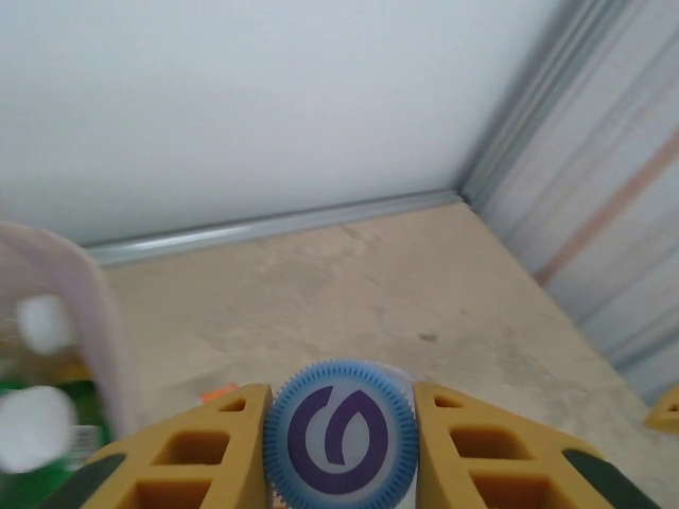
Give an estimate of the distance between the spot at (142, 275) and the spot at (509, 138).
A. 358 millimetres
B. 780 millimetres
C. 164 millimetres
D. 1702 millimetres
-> B
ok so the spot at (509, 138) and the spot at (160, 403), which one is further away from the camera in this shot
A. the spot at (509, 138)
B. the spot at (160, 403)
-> A
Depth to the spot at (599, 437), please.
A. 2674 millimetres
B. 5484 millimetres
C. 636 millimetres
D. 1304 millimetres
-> C
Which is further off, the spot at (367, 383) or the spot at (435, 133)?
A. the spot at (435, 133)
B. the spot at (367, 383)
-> A
